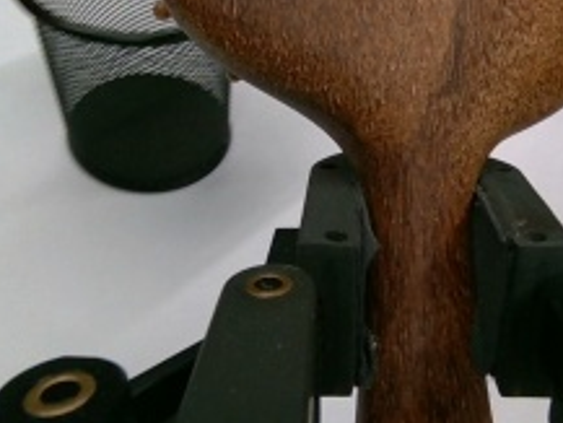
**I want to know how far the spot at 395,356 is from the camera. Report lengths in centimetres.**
8.2 cm

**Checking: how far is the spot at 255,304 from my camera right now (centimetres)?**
7.0 cm

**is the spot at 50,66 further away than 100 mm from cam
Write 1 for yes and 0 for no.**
1

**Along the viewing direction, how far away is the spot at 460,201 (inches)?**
3.6 in

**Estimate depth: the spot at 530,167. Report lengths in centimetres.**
33.3 cm

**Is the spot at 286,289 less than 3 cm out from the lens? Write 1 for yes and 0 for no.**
0

